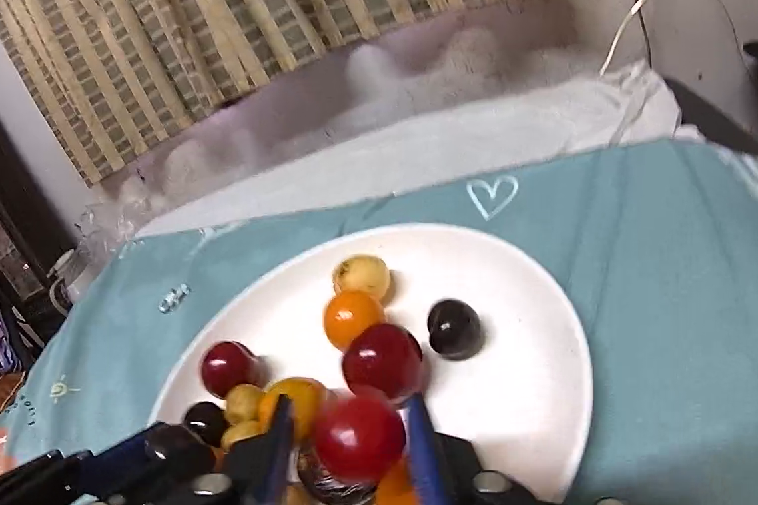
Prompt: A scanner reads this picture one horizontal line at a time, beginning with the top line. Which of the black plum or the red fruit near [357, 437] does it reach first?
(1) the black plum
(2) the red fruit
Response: (1) the black plum

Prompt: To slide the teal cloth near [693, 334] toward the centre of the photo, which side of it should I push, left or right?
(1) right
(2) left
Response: (1) right

